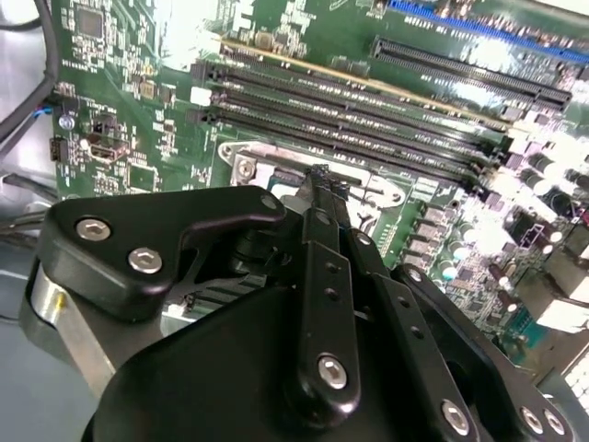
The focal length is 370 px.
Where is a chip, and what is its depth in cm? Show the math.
Pixel: (90, 20)
Endpoints: (77, 23), (102, 23)
Apparent size = 102 - 77 = 25 px
Physical size ≈ 1.2 cm
Depth = focal length * physical size / apparent size = 370 * 1.2 / 25 = 17.8 cm
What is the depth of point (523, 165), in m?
0.183
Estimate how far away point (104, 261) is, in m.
0.067
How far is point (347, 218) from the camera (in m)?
0.138
